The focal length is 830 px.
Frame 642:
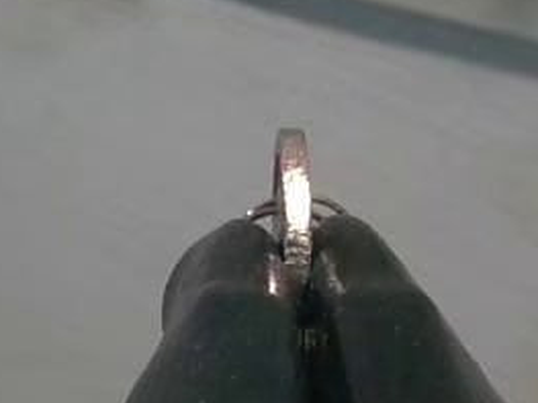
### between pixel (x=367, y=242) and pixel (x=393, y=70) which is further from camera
pixel (x=393, y=70)

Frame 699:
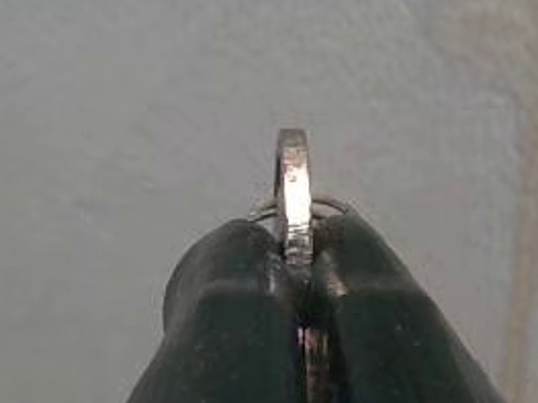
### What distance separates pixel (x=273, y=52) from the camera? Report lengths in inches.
9.7 inches

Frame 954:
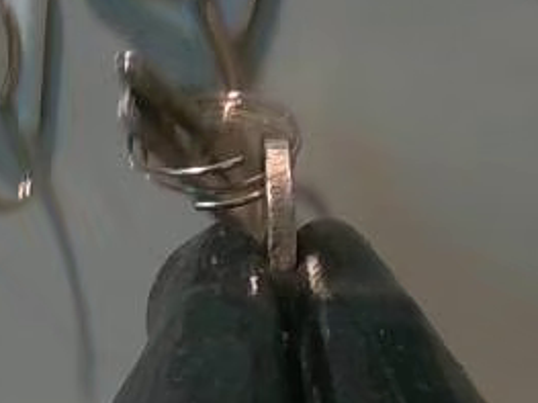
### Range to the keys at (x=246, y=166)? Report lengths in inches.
4.6 inches

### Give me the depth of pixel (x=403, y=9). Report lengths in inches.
3.8 inches

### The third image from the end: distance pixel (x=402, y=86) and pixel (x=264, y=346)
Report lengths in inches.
7.4 inches

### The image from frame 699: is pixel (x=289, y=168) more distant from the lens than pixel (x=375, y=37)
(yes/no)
no

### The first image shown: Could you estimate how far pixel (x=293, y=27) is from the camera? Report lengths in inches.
10.1 inches

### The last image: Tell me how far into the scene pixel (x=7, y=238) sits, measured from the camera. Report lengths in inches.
7.2 inches

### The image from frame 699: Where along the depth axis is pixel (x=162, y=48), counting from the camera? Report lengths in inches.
10.4 inches

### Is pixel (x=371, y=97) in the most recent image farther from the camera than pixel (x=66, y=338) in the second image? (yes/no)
no

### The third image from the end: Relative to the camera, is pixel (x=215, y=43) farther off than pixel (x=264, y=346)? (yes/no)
yes

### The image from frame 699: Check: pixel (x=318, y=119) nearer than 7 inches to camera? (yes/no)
no

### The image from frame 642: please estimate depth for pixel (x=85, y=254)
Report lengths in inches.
13.1 inches

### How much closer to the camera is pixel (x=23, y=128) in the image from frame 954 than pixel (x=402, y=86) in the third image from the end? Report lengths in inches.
3.3 inches

